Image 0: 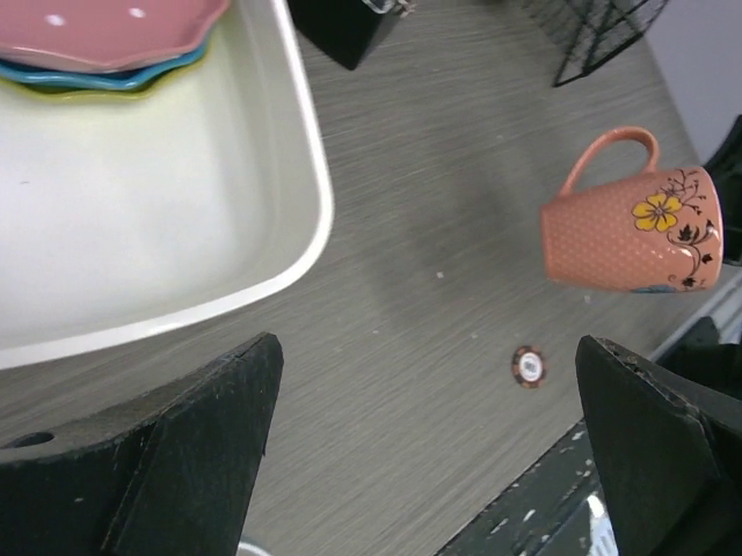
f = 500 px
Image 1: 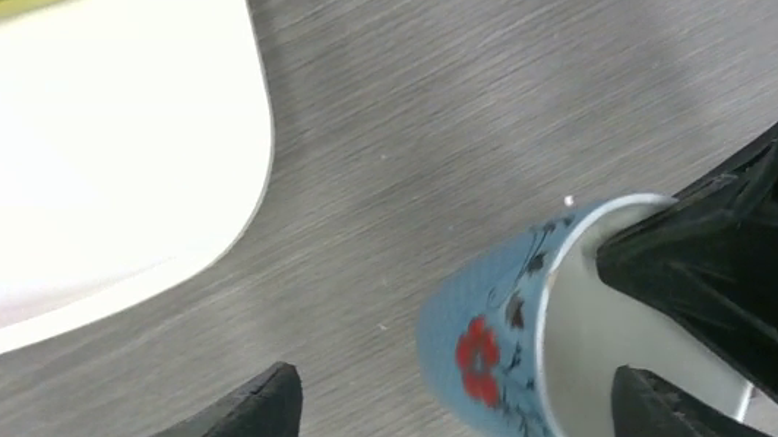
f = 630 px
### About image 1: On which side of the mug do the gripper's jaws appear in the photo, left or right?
left

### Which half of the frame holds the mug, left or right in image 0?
right

